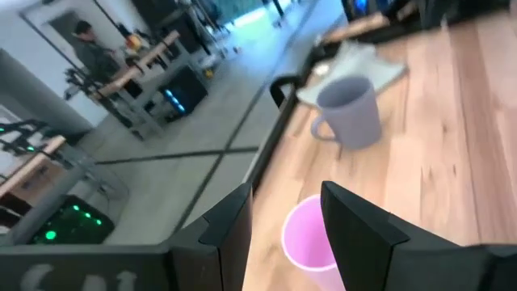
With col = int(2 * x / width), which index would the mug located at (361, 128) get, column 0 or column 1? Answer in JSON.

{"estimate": "column 1"}

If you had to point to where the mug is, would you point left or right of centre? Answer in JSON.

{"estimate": "right"}

